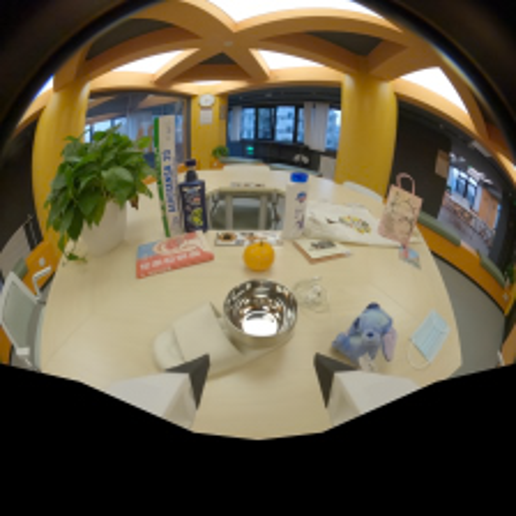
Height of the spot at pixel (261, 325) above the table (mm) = 43
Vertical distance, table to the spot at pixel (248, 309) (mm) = 54
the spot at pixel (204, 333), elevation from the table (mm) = 39
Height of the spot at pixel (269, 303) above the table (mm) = 64
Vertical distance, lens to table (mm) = 303
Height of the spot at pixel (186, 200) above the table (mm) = 116
